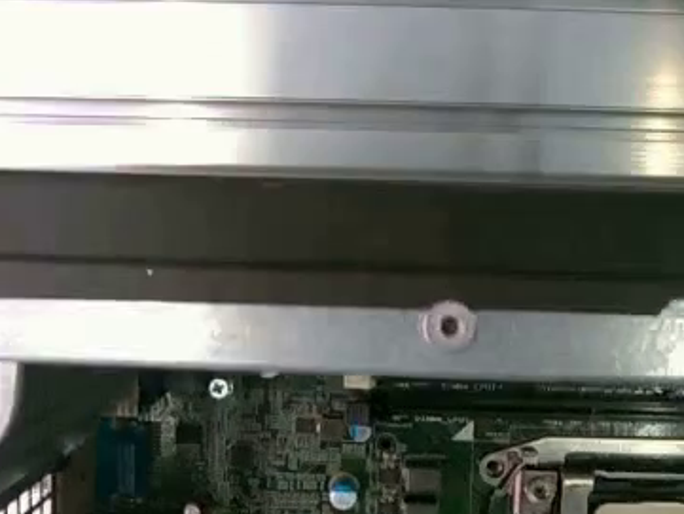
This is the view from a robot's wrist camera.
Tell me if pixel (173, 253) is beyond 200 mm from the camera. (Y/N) N
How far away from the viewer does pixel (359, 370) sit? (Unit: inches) I'd say 2.9 in.
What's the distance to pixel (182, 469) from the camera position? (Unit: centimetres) The depth is 22.7 cm.
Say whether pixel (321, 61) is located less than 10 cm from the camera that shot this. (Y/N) N
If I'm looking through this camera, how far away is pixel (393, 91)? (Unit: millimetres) 251 mm or so.
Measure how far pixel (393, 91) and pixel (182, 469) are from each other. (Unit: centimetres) They're about 13.8 cm apart.
